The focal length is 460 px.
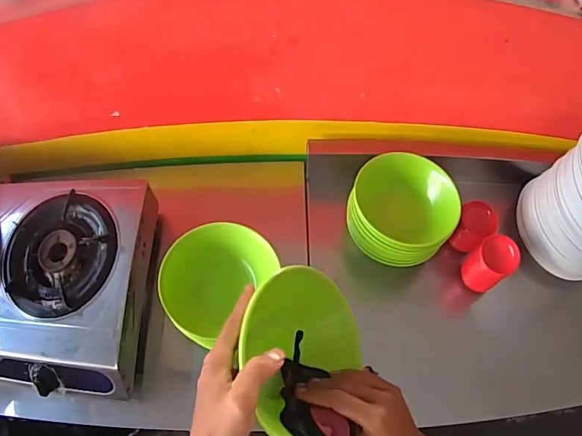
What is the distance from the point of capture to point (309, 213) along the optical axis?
847 millimetres

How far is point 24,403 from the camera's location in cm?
65.3

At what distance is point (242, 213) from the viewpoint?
881mm

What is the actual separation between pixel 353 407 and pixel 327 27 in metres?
0.504

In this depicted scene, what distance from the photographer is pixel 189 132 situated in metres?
0.852

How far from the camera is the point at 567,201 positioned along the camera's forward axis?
0.645 meters

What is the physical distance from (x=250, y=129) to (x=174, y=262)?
32.0 centimetres

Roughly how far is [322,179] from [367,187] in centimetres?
17.7

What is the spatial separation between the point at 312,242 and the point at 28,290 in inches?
20.01

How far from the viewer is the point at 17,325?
0.638 meters

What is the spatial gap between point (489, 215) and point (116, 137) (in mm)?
725

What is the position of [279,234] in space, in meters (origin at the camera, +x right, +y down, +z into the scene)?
(-0.022, 0.031, 0.843)

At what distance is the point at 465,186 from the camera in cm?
100.3

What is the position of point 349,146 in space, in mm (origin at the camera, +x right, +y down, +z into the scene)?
(105, -133, 826)

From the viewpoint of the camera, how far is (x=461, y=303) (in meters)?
0.820

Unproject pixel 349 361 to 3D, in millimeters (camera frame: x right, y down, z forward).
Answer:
(63, 153, 468)

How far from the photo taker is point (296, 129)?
2.667 ft
